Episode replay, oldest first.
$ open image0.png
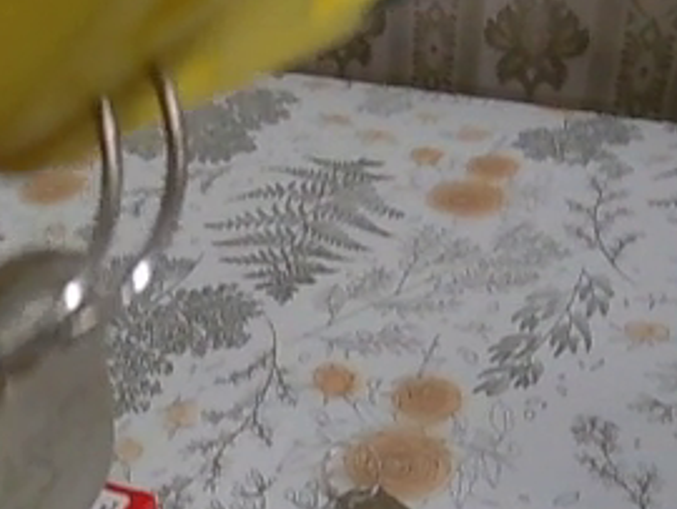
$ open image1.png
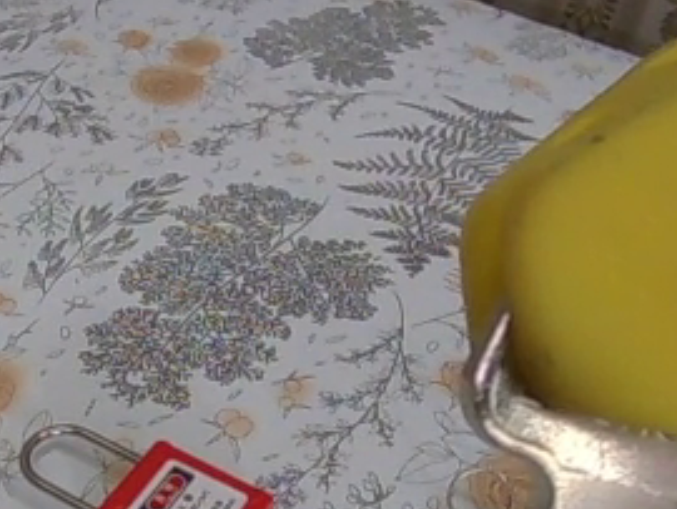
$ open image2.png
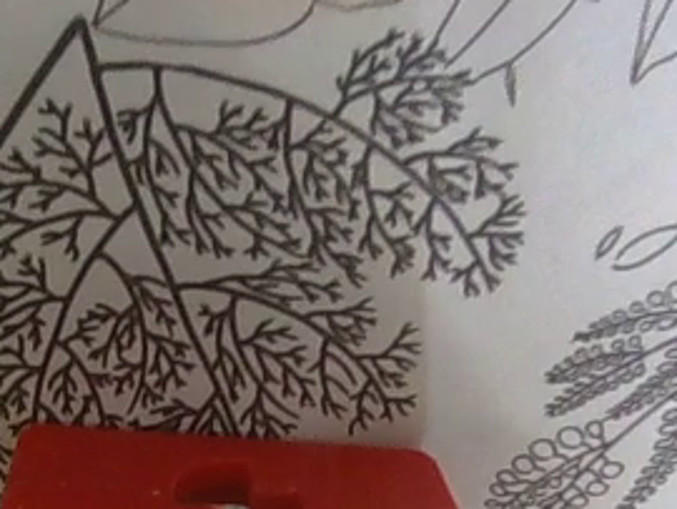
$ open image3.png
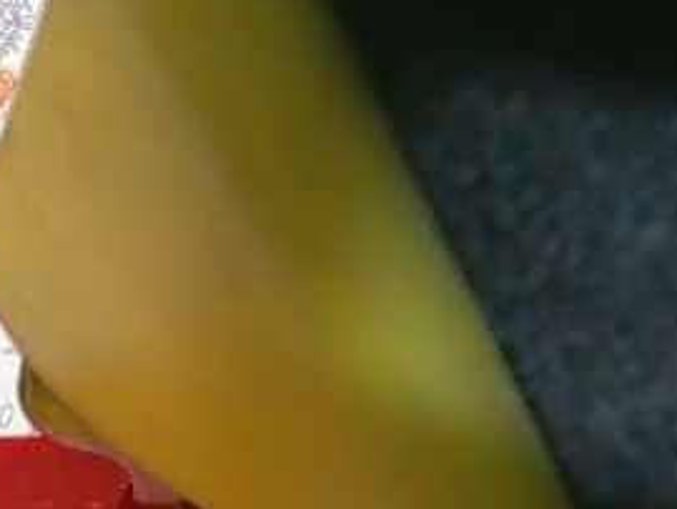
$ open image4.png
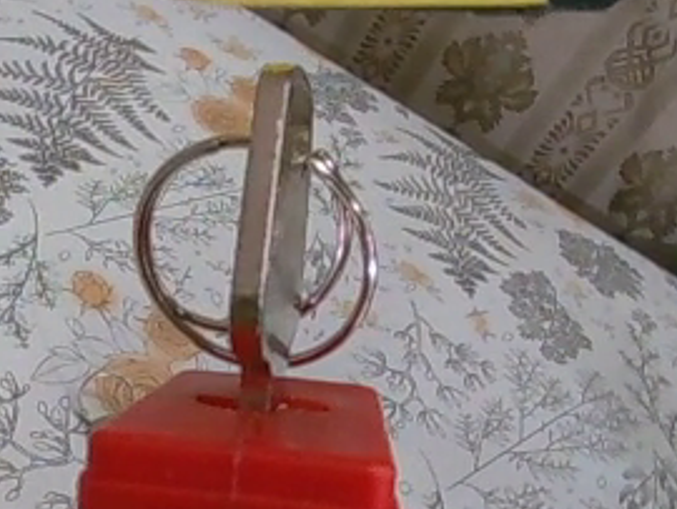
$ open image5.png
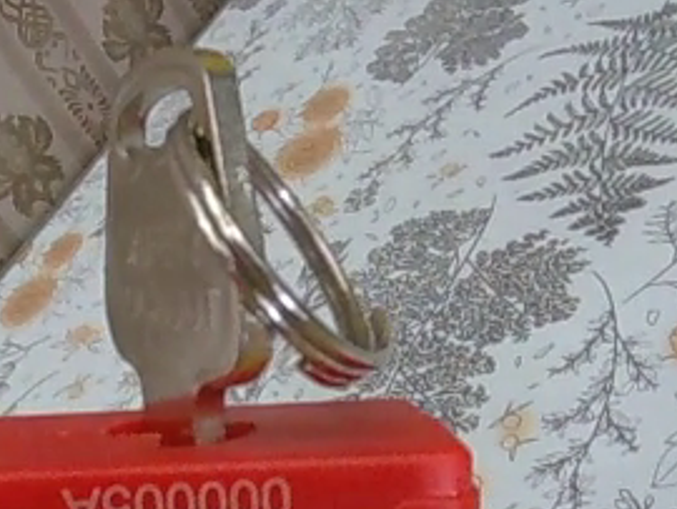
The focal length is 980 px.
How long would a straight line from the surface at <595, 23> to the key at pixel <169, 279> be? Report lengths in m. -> They're about 0.488m apart.
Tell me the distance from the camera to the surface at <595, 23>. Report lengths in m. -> The depth is 0.524m.
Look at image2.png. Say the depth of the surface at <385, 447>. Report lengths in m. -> It's about 0.091m away.
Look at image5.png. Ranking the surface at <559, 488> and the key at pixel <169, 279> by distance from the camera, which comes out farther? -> The surface at <559, 488> is farther.
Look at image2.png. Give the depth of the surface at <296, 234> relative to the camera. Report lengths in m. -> Roughly 0.081m from the viewpoint.
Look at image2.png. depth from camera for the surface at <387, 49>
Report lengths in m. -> Somewhere near 0.077m.
